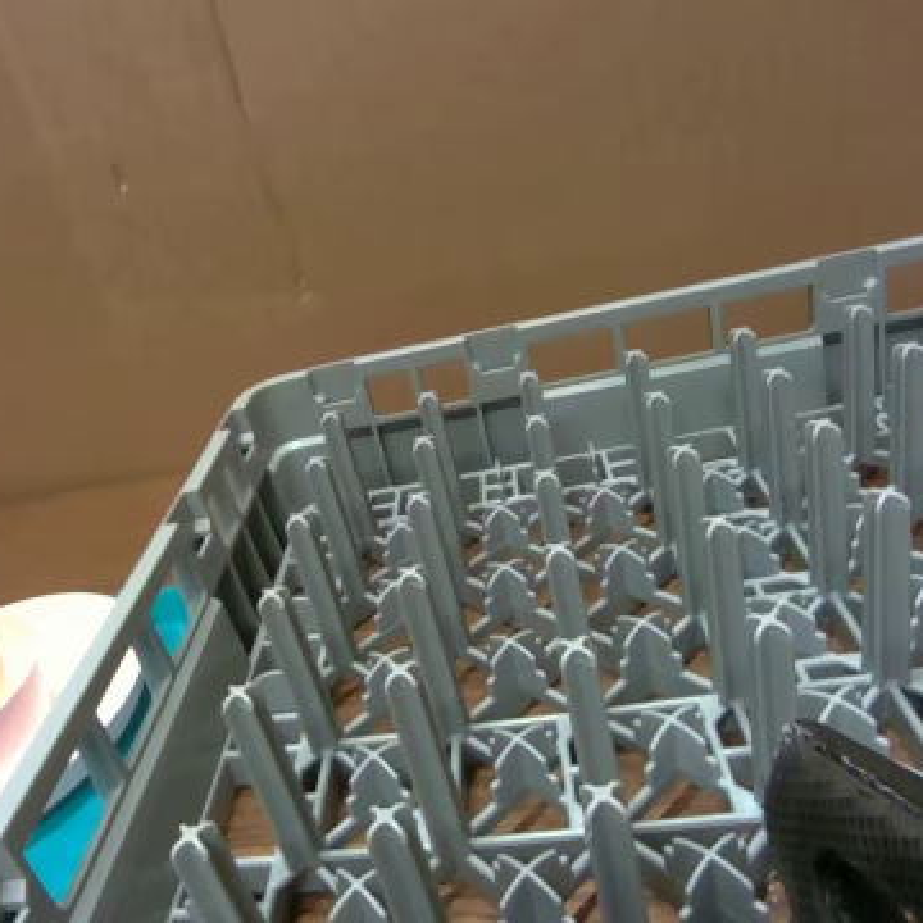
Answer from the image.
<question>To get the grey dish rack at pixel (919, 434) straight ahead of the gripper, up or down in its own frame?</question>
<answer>down</answer>
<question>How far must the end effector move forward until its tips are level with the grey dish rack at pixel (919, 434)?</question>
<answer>274 mm</answer>
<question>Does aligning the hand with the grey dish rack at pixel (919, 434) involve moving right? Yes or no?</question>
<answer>yes</answer>
